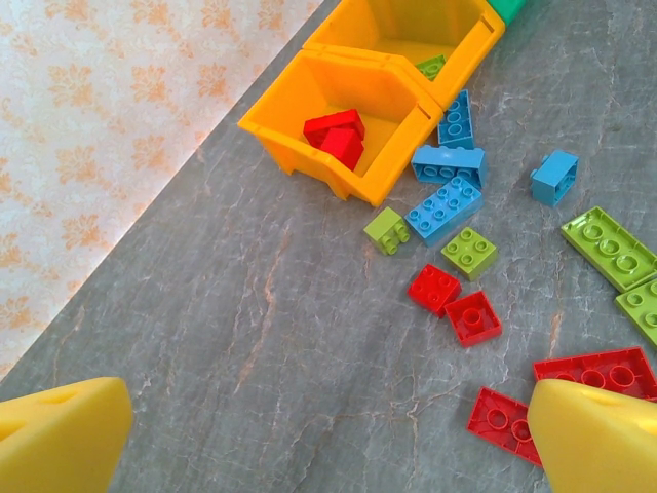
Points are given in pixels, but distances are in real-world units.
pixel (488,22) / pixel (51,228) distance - 0.577 metres
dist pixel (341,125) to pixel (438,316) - 0.234 metres
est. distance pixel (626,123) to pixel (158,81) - 0.541 metres
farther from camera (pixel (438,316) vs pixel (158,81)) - pixel (158,81)
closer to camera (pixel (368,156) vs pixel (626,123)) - pixel (626,123)
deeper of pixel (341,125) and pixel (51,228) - pixel (51,228)
